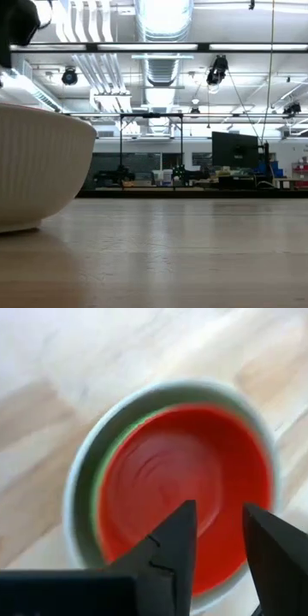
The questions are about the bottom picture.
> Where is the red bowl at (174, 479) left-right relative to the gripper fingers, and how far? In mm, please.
25 millimetres to the left.
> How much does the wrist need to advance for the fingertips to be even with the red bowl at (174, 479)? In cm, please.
9.6 centimetres.
